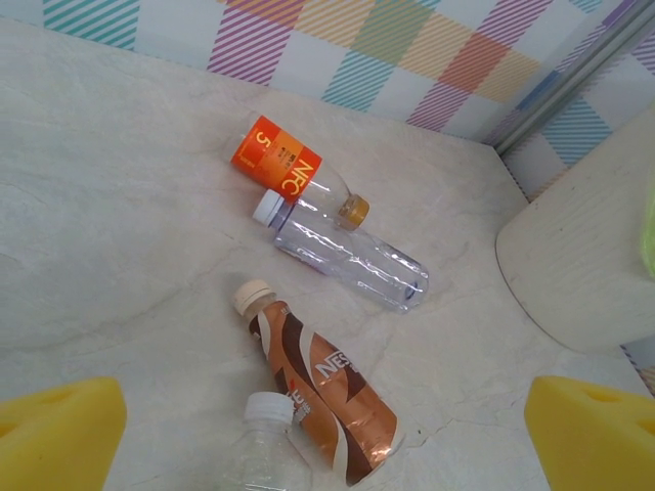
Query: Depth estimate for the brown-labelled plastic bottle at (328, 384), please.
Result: Roughly 276 millimetres
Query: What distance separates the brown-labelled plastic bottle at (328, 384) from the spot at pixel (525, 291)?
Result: Roughly 369 millimetres
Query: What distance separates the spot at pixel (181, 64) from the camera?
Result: Roughly 485 millimetres
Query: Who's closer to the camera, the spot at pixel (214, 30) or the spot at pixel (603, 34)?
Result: The spot at pixel (214, 30)
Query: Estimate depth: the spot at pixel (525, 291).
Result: Roughly 529 millimetres
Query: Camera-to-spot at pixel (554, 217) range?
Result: Roughly 502 millimetres
